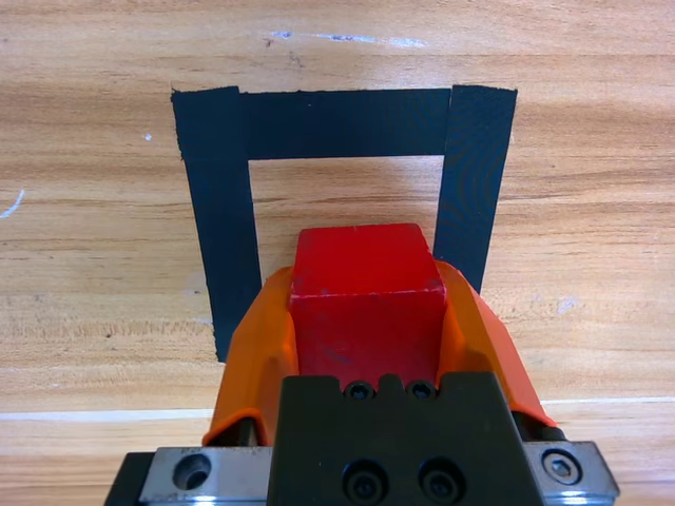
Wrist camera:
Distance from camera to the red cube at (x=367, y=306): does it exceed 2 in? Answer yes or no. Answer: Yes.
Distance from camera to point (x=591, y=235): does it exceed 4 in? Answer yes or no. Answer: Yes.
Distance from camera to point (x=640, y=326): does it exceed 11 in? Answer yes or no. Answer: No.
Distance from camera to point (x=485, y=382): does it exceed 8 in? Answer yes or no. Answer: No.
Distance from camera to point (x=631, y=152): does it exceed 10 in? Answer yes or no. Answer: No.
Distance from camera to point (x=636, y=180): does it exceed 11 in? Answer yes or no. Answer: No.
